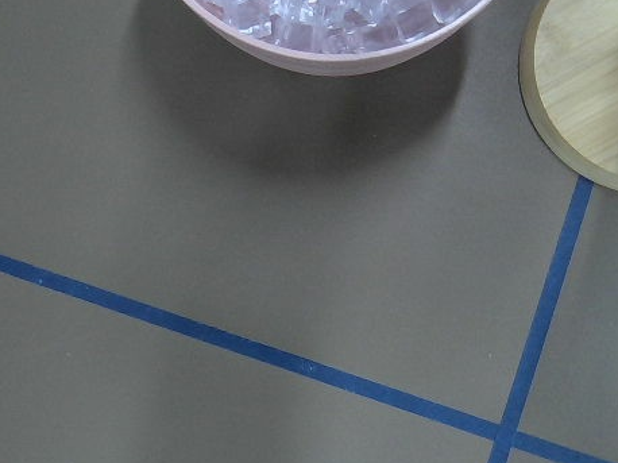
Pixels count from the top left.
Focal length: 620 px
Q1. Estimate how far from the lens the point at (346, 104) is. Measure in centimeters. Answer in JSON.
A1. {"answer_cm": 38.5}

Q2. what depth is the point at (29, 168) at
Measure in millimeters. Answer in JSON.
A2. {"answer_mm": 382}

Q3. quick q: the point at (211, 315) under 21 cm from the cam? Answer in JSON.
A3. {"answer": false}

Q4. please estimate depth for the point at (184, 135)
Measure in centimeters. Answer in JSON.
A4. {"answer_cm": 38.3}

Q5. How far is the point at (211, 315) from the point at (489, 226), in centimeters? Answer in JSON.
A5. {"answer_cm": 17.4}

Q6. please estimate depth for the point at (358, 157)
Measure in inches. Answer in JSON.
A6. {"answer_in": 15.0}

